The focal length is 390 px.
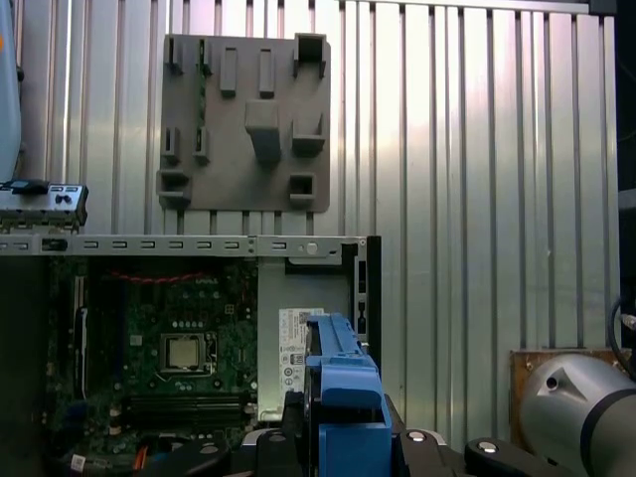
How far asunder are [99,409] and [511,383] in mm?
500

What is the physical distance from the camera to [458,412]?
1.623 feet

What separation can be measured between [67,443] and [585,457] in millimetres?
555

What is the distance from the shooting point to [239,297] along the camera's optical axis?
46.0 cm

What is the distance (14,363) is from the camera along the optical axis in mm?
401

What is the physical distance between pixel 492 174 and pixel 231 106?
346 mm

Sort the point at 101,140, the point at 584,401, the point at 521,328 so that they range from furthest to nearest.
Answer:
the point at 521,328 → the point at 101,140 → the point at 584,401

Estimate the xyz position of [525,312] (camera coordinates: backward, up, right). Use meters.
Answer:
(-0.508, -0.090, 0.269)

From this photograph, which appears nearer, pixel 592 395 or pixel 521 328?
pixel 592 395

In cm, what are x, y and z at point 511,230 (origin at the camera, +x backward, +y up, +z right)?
(-51.3, 1.8, 25.3)

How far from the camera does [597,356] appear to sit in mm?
496

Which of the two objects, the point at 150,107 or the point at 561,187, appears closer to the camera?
the point at 150,107

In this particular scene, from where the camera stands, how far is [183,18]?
48.8cm

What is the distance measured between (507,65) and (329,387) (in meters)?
0.556

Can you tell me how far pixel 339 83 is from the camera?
50.1 cm

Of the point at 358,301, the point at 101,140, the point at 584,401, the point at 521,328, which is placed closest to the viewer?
the point at 358,301

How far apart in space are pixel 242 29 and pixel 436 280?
40.3cm

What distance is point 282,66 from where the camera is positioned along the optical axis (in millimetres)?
486

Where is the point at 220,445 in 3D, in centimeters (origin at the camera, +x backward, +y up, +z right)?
(-10.4, -5.4, -2.6)

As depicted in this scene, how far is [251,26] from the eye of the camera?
495 millimetres

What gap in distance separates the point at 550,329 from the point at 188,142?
0.517m

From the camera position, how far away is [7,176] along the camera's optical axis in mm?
421

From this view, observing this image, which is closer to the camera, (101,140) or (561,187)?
(101,140)
